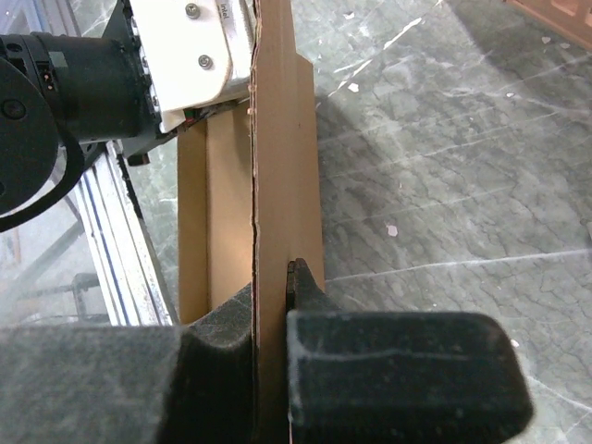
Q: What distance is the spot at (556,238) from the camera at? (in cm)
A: 20.3 cm or so.
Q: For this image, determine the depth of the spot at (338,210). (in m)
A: 0.273 m from the camera.
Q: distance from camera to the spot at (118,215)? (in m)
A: Maybe 0.411 m.
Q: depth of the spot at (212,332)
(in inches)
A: 3.0 in, roughly.
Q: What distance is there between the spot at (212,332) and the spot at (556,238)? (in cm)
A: Around 20.6 cm, point to point.
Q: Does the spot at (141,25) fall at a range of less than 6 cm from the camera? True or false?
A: false
